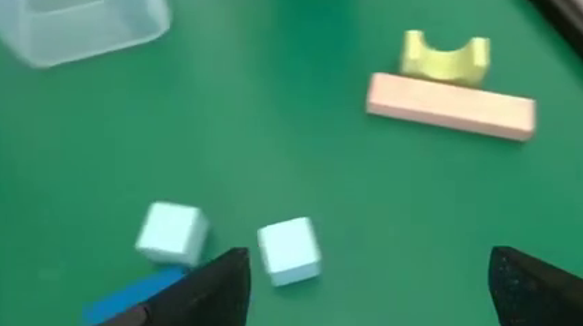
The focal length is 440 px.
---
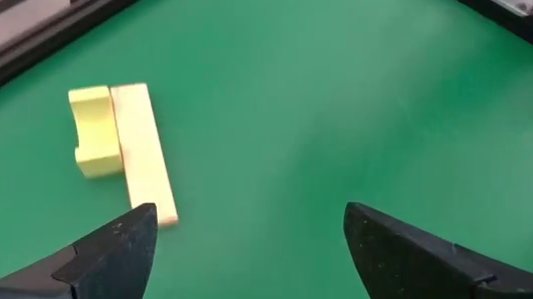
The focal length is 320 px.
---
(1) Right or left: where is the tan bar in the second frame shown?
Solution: left
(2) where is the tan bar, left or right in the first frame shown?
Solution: right
